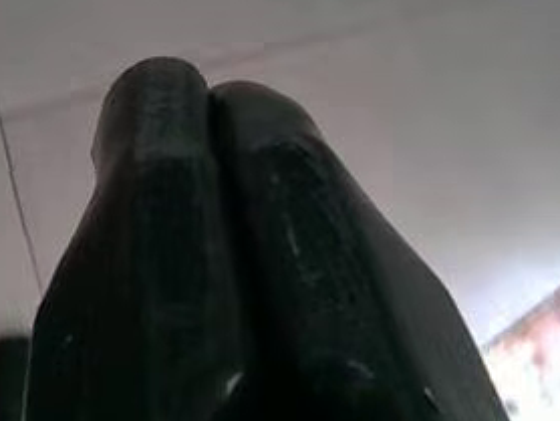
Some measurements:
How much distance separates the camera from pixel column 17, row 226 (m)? approximately 0.628m
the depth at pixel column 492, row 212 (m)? approximately 0.701m
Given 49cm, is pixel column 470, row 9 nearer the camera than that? nope
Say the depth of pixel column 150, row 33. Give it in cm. approximately 65.7cm
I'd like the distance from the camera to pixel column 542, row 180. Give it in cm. approximately 70.9cm
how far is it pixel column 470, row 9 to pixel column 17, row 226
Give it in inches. approximately 16.3in
